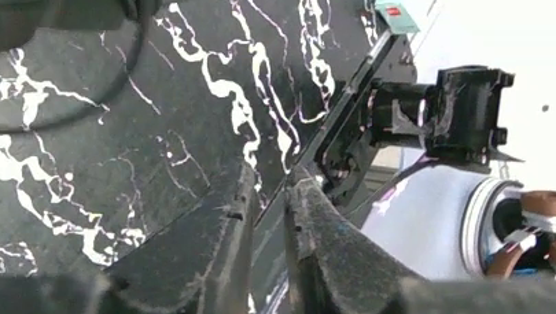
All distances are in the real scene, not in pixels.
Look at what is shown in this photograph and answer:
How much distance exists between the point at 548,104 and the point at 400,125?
13.4cm

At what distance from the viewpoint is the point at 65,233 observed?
1.065 ft

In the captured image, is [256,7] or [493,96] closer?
[256,7]

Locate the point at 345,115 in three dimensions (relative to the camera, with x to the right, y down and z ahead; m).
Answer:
(0.062, -0.039, 0.545)

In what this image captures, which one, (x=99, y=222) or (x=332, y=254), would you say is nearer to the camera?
(x=332, y=254)

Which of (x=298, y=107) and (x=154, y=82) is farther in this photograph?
(x=298, y=107)

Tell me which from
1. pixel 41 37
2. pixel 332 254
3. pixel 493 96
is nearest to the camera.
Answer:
pixel 332 254

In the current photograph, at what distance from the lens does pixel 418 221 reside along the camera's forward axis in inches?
28.12

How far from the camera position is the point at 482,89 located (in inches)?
18.99

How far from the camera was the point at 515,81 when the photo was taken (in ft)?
1.56

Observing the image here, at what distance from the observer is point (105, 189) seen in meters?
0.34

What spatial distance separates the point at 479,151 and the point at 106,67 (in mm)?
304

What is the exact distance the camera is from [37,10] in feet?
0.62

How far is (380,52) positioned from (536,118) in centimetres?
18.6

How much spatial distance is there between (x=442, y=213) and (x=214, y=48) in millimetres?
480

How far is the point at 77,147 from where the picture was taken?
324mm

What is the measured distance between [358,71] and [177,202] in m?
0.25

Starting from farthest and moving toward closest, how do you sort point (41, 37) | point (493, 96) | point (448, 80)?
point (448, 80) > point (493, 96) > point (41, 37)

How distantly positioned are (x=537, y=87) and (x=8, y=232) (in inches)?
15.44

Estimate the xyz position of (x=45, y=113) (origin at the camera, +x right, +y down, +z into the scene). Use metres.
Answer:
(-0.120, -0.023, 0.305)

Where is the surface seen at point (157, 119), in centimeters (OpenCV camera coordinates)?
(-7.5, -2.4, 36.8)

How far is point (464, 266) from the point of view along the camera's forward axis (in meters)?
0.86

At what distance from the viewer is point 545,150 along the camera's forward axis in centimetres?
46.0
